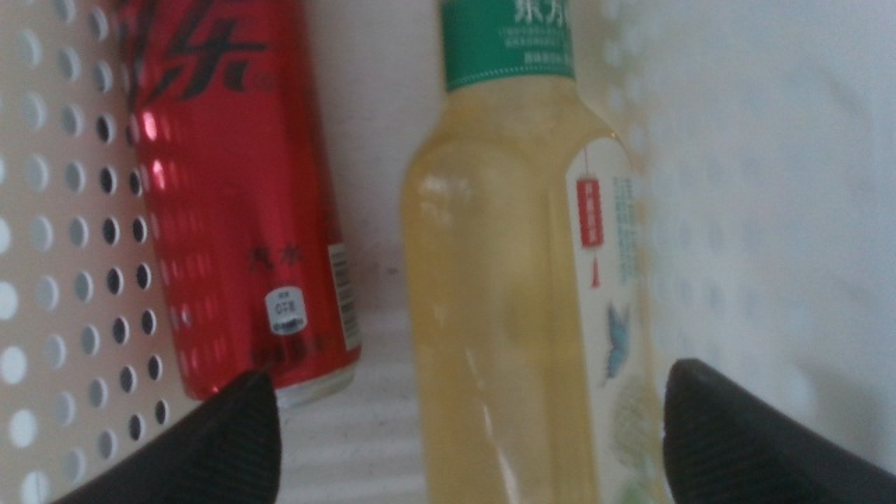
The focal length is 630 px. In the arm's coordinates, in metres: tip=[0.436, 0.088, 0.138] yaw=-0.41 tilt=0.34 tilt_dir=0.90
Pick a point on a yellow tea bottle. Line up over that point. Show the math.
Yellow tea bottle: pixel (518, 280)
Going straight down, the gripper lands at: (449, 365)
Offset right in the image: about 0.018 m
Offset up in the image: about 0.022 m
Image right, in the arm's axes = (cos(yaw), sin(yaw)) = (cos(-0.41), sin(-0.41)) = (0.917, -0.399)
Image up, in the arm's axes = (-sin(yaw), cos(yaw)) = (0.399, 0.917)
Move = offset right * image right + offset up * image up = 0.018 * (0.917, -0.399) + 0.022 * (0.399, 0.917) = (0.025, 0.013) m
Goal = tip + move = (0.436, 0.088) + (0.025, 0.013) = (0.461, 0.101) m
Length of the move = sqrt(0.025^2 + 0.013^2) = 0.028 m
Lined up before moving (within 0.02 m)? 0.028 >= 0.02, so no
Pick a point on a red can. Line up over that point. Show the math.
Red can: pixel (240, 196)
Going straight down, the gripper lands at: (449, 365)
Offset right in the image: about -0.055 m
Offset up in the image: about 0.046 m
Image right, in the arm's axes = (cos(yaw), sin(yaw)) = (cos(-0.41), sin(-0.41)) = (0.917, -0.399)
Image up, in the arm's axes = (-sin(yaw), cos(yaw)) = (0.399, 0.917)
Move = offset right * image right + offset up * image up = -0.055 * (0.917, -0.399) + 0.046 * (0.399, 0.917) = (-0.032, 0.064) m
Goal = tip + move = (0.436, 0.088) + (-0.032, 0.064) = (0.404, 0.152) m
Length of the move = sqrt((-0.032)^2 + 0.064^2) = 0.072 m
Lined up before moving (within 0.02 m)? 0.072 >= 0.02, so no
